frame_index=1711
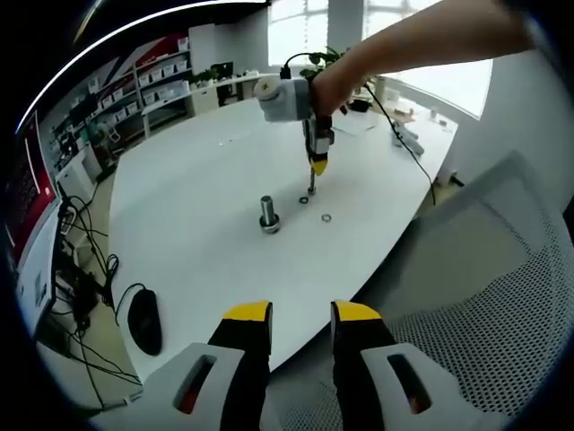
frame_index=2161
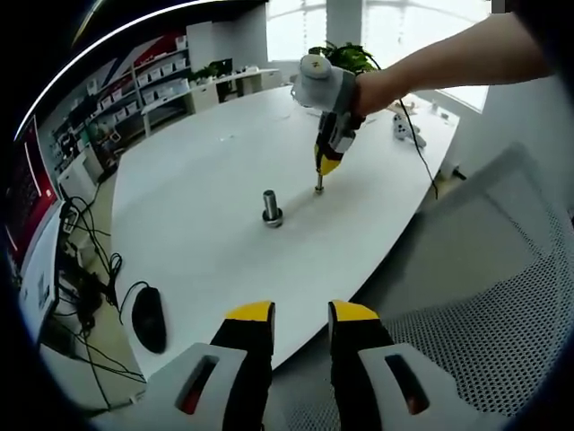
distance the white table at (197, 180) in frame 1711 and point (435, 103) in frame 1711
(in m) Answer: 2.875 m
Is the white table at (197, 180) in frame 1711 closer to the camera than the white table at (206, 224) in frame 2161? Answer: no
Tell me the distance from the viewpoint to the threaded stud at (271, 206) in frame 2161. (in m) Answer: 0.301 m
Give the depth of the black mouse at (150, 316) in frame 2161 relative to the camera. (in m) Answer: 0.195 m
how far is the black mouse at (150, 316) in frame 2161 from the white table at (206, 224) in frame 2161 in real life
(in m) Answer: 0.205 m
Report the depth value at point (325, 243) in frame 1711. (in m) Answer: 0.317 m
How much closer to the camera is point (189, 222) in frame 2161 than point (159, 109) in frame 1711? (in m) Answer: 2.932 m
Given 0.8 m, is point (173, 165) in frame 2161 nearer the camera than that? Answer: yes
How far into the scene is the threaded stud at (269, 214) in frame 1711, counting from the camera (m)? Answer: 0.306 m
